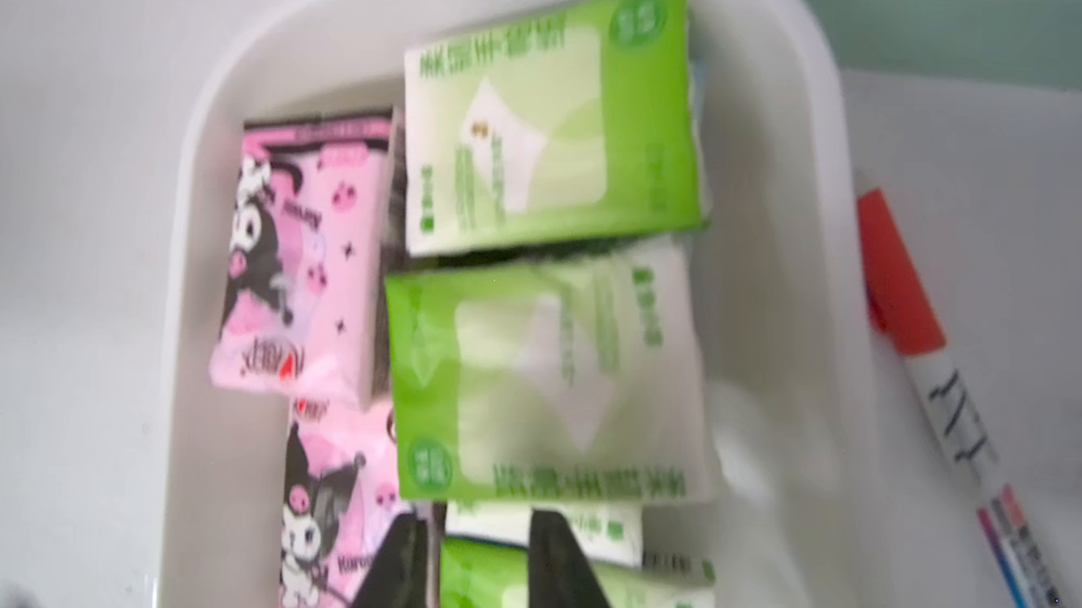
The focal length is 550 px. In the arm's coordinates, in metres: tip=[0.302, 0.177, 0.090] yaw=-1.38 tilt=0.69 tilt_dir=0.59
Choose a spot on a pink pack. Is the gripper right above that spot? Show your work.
Pink pack: at (297, 333)
Going straight down, the gripper lands at: (500, 500)
Gap right in the picture ≈ -0.054 m
Gap up in the picture ≈ 0.034 m
Picture right, in the arm's axes = (cos(yaw), sin(yaw)) = (cos(-1.38), sin(-1.38)) = (0.190, -0.982)
Picture up, in the arm's axes = (-sin(yaw), cos(yaw)) = (0.982, 0.190)
Move = gap right × picture right + gap up × picture up = -0.054 × (0.190, -0.982) + 0.034 × (0.982, 0.190) = (0.023, 0.059) m
New position = tip + move = (0.302, 0.177) + (0.023, 0.059) = (0.325, 0.236) m
Distance to move = √(0.023² + 0.059²) = 0.063 m
Lined up (within 0.02 m)? 0.063 ≥ 0.02, so no
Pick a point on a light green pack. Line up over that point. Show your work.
Light green pack: at (552, 137)
Going straight down, the gripper lands at: (500, 500)
Gap right in the picture ≈ 0.012 m
Gap up in the picture ≈ 0.075 m
Picture right, in the arm's axes = (cos(yaw), sin(yaw)) = (cos(-1.38), sin(-1.38)) = (0.190, -0.982)
Picture up, in the arm's axes = (-sin(yaw), cos(yaw)) = (0.982, 0.190)
Move = gap right × picture right + gap up × picture up = 0.012 × (0.190, -0.982) + 0.075 × (0.982, 0.190) = (0.076, 0.002) m
New position = tip + move = (0.302, 0.177) + (0.076, 0.002) = (0.378, 0.179) m
Distance to move = √(0.076² + 0.002²) = 0.076 m
Lined up before moving (within 0.02 m)? 0.076 ≥ 0.02, so no
